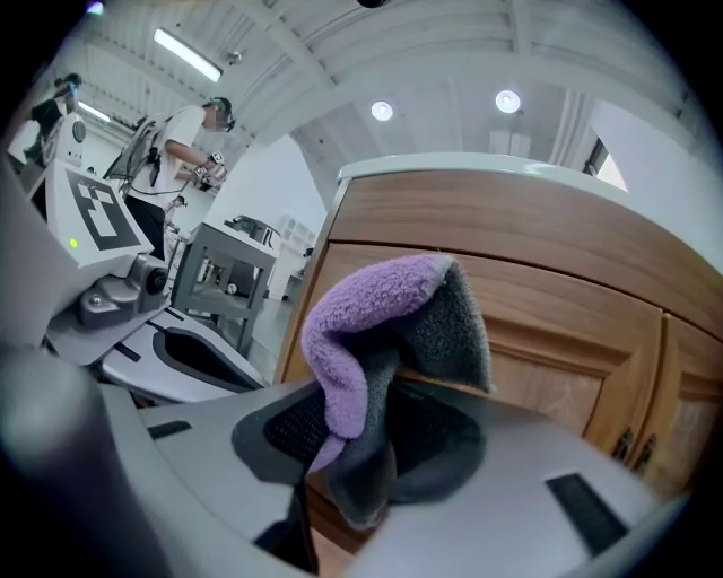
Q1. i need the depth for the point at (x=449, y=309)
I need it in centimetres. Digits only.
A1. 6.9

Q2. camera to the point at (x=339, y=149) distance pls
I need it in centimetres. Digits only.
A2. 442.3

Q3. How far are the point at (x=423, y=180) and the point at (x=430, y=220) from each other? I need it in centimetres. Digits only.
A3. 4.1

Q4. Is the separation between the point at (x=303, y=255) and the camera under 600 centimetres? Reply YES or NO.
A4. YES.

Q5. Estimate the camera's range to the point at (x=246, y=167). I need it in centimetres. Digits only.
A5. 229.5

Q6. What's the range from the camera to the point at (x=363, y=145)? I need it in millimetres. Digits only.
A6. 4104

